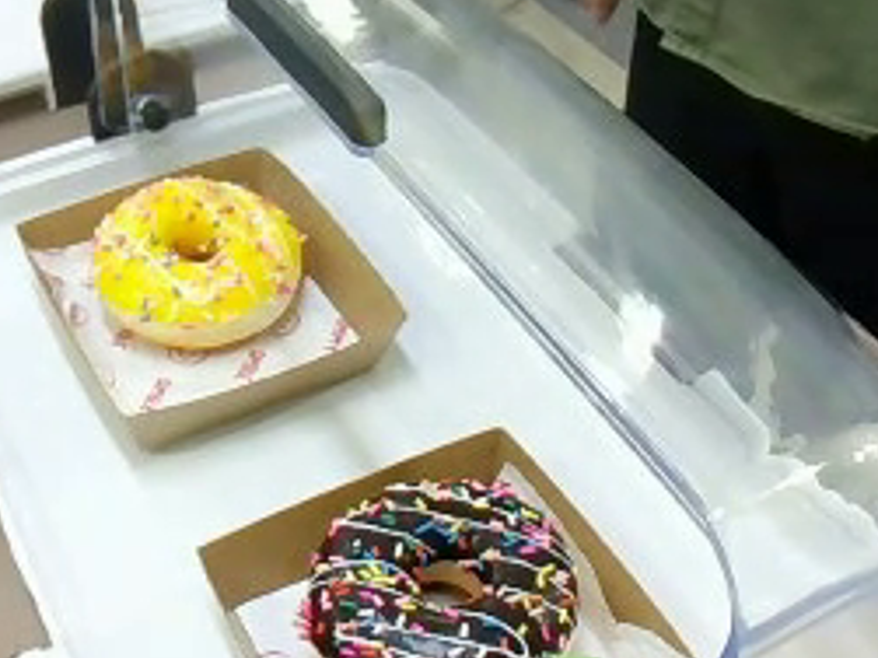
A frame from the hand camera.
With y measured upward from the image's bottom edge, which of the chocolate donut seen at column 414, row 652 or the yellow donut seen at column 197, row 257 comes first when sorting by y ascending?
the chocolate donut
Split the photo with one vertical cut so the yellow donut seen at column 197, row 257 and the chocolate donut seen at column 414, row 652 land in different parts: is the chocolate donut seen at column 414, row 652 in the left or right part?
right
Which side of the yellow donut seen at column 197, row 257, left or right, should a spoon go if it must sit between the yellow donut seen at column 197, row 257 and the chocolate donut seen at column 414, row 652 in the picture?
right
